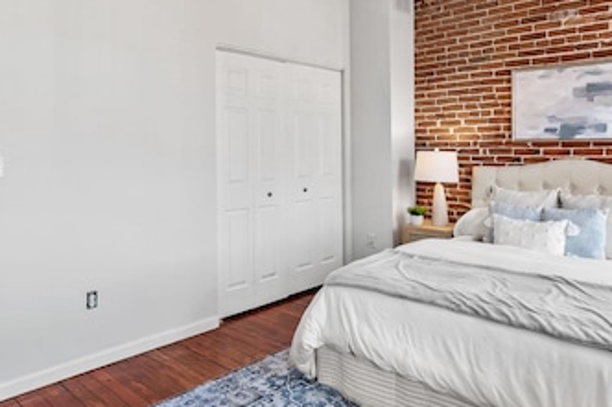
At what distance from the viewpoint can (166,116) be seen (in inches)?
134

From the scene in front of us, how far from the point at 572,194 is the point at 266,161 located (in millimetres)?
2363

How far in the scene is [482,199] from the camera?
14.0ft

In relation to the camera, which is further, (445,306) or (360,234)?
(360,234)

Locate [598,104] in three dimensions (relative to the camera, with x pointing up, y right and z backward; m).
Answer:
(0.75, 2.19, -3.72)

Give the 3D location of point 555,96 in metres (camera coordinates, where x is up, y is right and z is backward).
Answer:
(0.85, 1.96, -3.90)

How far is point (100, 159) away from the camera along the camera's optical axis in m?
3.09

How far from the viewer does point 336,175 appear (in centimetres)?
487

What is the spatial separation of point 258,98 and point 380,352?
93.0 inches

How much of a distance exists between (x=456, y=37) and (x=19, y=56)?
3.47 m

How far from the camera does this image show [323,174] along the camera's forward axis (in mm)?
4726

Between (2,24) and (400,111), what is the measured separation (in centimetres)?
319

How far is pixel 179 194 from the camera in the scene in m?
3.53

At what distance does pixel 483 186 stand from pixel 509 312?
2311mm

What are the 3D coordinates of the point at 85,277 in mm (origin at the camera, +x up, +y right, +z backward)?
(-419, -1293, -3109)

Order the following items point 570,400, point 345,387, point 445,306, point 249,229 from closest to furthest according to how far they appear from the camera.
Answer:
point 570,400 < point 445,306 < point 345,387 < point 249,229

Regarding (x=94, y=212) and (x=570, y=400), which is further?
(x=94, y=212)

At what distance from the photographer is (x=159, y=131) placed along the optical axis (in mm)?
3364

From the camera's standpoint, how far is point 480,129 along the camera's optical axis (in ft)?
14.5

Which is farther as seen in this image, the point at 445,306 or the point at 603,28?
the point at 603,28

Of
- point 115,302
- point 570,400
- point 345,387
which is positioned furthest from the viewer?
point 115,302

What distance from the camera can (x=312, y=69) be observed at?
178 inches

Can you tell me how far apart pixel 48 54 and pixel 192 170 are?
3.82 feet
